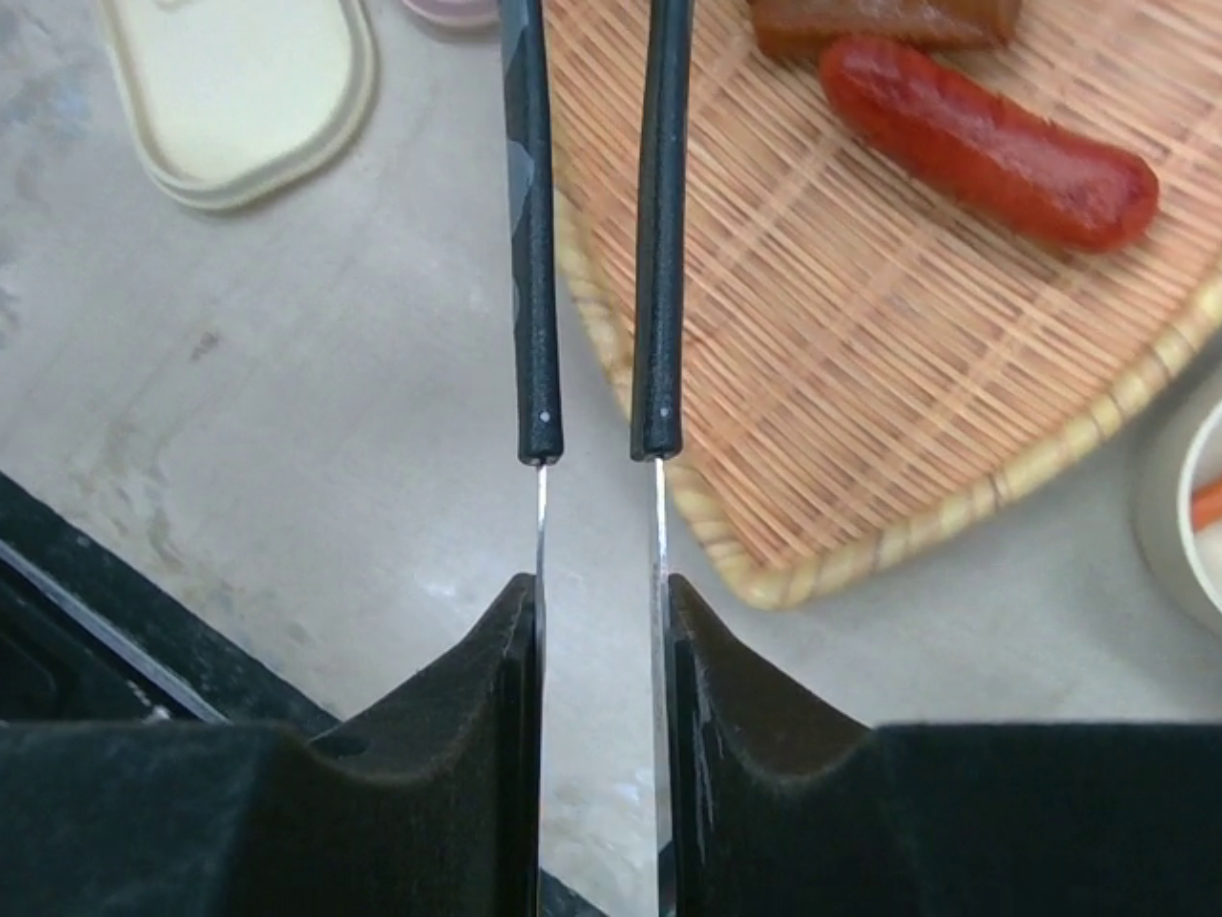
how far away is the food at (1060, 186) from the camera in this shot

0.205 metres

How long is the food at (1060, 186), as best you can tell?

0.094 metres

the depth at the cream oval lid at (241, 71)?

0.311 metres

